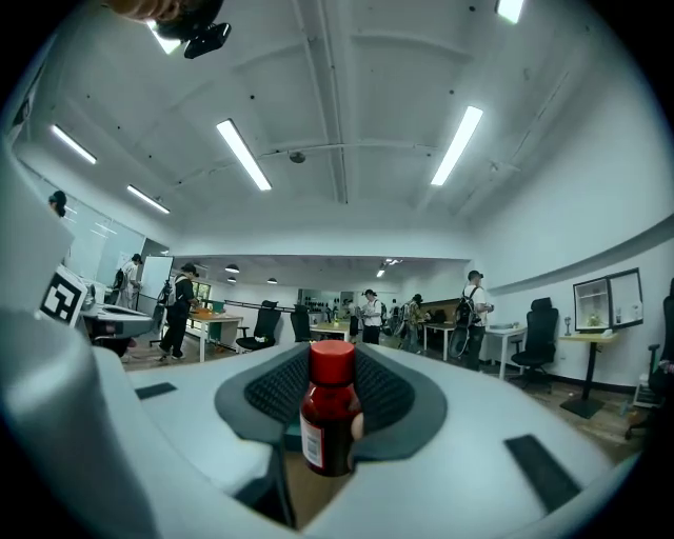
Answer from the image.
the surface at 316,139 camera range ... 2.10 m
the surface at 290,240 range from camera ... 3.34 m
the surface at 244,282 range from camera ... 5.49 m
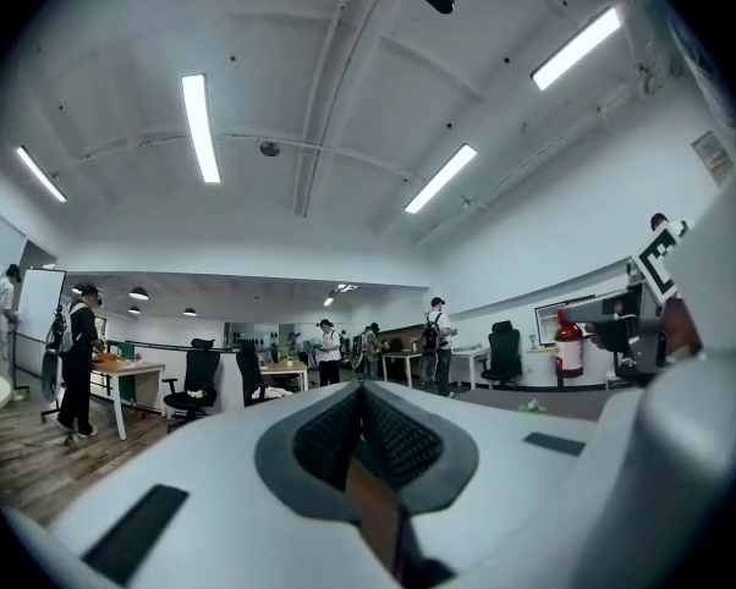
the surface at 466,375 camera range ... 3.27 m
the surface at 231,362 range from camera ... 2.06 m
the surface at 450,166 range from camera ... 1.74 m
